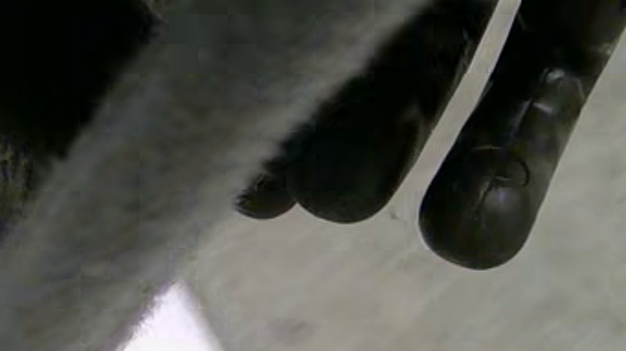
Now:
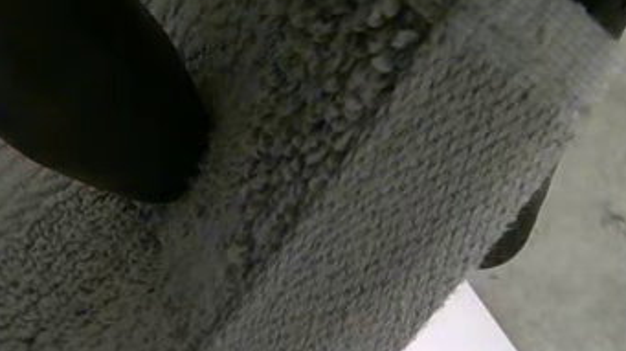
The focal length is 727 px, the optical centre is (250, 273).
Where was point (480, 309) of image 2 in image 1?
out of view
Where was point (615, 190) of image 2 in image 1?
out of view
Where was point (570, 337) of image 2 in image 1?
out of view
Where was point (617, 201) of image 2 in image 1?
out of view
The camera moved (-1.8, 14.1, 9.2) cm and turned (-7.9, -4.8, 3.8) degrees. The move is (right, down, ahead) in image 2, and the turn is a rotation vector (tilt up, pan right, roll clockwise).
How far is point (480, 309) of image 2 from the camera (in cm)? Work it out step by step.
Match in image 1: out of view, so can't triangulate
Depth by eye ≈ 52.6 cm
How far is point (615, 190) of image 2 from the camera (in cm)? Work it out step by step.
Match in image 1: out of view, so can't triangulate
Depth by eye ≈ 47.9 cm
